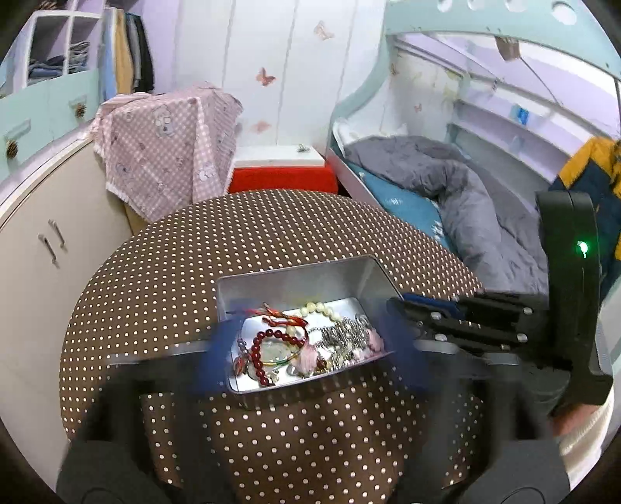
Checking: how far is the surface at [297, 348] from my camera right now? 0.199 meters
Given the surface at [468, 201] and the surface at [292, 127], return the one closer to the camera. the surface at [468, 201]
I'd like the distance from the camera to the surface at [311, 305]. 0.237 meters
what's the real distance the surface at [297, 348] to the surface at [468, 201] 0.915 meters
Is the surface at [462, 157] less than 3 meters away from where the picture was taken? yes
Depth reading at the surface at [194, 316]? 0.215 meters
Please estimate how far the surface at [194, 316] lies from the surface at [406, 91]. 1.965 meters
